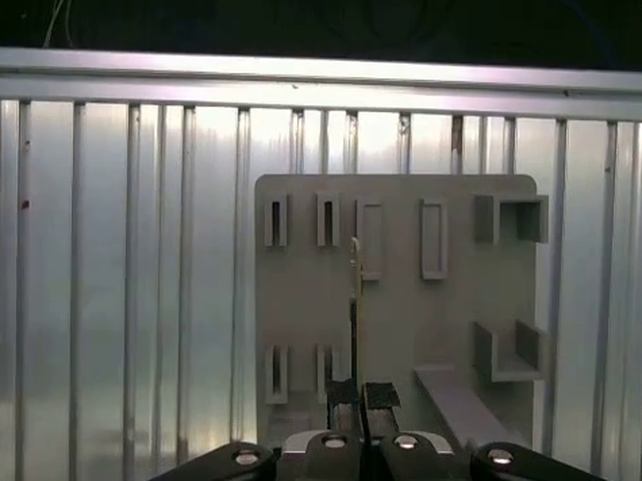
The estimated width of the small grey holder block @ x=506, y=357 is 5 centimetres.
